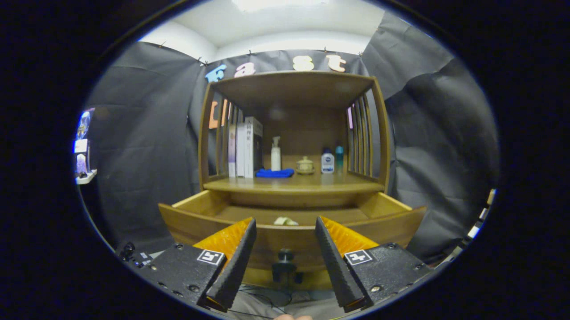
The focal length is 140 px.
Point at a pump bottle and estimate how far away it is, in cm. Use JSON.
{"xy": [276, 154], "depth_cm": 65.8}
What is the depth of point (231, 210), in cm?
44.4
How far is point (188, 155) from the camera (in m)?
0.98
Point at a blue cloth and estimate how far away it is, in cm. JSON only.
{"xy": [274, 174], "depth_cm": 56.2}
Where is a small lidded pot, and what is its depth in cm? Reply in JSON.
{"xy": [305, 165], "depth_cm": 61.8}
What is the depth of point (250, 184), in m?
0.43
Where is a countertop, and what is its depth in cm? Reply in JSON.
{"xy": [311, 183], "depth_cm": 43.9}
